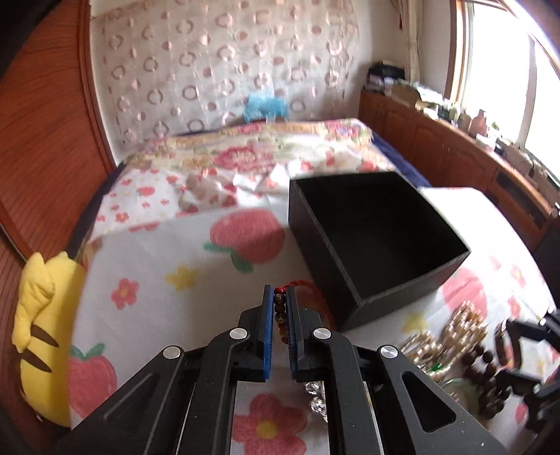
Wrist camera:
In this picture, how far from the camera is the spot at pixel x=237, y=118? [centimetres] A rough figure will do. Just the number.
169
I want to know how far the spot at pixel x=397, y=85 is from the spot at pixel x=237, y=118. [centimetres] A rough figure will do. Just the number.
143
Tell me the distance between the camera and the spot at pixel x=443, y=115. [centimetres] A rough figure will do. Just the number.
111
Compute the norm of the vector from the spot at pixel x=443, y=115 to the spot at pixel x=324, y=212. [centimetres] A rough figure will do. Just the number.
180
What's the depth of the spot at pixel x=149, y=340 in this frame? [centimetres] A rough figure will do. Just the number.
14
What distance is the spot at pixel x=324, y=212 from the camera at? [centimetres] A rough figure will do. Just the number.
22
